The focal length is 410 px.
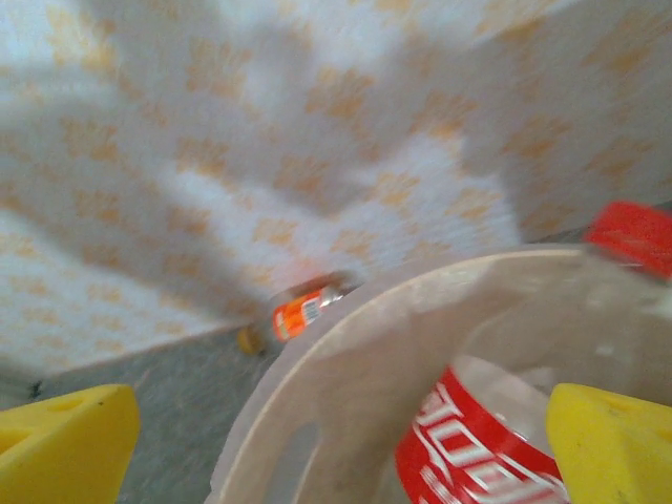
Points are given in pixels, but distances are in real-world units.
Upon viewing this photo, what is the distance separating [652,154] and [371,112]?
28.1cm

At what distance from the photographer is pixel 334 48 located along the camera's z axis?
0.995 feet

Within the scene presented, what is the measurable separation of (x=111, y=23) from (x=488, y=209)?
38.3cm

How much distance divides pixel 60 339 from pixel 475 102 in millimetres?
737

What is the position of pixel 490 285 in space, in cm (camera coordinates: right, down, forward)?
(7.1, 1.7, 19.3)

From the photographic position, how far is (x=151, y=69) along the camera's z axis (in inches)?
12.25

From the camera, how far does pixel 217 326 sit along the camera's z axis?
653mm

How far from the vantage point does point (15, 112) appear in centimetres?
33.8

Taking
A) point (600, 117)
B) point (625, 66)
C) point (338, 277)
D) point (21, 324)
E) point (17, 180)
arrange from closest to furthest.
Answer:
point (625, 66) → point (600, 117) → point (17, 180) → point (338, 277) → point (21, 324)

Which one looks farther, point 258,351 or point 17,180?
point 258,351

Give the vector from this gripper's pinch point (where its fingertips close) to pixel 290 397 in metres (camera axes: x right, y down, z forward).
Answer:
(-0.025, 0.037, 0.104)

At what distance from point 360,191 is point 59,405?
365 millimetres

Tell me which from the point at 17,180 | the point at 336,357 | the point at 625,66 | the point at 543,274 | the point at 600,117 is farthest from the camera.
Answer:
the point at 17,180

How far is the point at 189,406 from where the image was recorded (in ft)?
1.980

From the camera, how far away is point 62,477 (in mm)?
70

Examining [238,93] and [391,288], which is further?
[238,93]

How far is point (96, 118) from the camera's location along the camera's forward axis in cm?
34.4

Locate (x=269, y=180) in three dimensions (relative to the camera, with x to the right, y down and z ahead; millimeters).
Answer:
(-71, -68, 409)

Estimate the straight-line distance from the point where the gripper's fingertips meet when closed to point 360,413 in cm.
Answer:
16.2

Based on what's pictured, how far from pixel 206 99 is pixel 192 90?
1.2cm

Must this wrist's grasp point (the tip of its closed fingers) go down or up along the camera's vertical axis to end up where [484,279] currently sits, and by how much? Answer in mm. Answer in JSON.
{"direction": "up", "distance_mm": 21}

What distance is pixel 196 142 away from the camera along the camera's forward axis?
36.8 centimetres

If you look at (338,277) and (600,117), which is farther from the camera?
(338,277)

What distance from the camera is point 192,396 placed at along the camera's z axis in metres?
0.611

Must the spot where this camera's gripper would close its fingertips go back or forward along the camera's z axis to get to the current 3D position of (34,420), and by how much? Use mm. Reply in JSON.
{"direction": "back", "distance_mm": 21}

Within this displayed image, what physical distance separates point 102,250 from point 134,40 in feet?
0.942

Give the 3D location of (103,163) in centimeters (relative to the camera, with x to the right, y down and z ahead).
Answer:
(-22.3, -8.0, 38.4)
